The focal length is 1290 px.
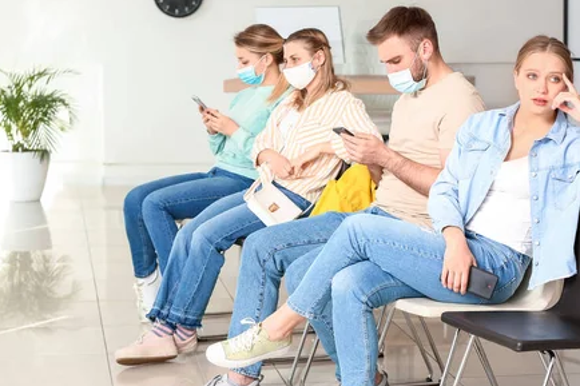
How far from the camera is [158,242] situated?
4.63m

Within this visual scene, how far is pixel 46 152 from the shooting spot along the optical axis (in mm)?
7965

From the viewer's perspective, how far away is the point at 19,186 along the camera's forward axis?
7.96m

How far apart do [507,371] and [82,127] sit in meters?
5.25

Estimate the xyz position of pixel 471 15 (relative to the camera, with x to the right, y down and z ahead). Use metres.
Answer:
(1.25, -1.23, 9.01)

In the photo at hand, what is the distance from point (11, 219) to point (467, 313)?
4626 millimetres

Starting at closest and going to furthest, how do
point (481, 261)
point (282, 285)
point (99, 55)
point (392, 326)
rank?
point (481, 261) → point (392, 326) → point (282, 285) → point (99, 55)

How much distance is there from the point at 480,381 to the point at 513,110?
1055 mm

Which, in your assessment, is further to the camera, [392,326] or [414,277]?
[392,326]

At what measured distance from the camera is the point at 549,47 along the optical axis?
126 inches

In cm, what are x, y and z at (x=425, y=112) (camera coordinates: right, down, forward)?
(38, -22, 362)

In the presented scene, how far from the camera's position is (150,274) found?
4794mm

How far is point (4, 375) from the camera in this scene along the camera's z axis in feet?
13.3

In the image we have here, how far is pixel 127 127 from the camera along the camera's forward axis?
884 centimetres

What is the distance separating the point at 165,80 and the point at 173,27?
14.3 inches

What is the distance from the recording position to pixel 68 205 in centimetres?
786

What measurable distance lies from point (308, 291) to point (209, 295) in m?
0.85

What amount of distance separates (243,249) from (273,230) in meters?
0.11

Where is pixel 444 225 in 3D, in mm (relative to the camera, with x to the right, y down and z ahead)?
(385, 80, 3236)

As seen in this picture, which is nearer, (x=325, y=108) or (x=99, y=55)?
(x=325, y=108)

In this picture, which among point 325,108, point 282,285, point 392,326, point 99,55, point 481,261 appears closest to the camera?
point 481,261

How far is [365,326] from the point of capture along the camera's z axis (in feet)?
10.6
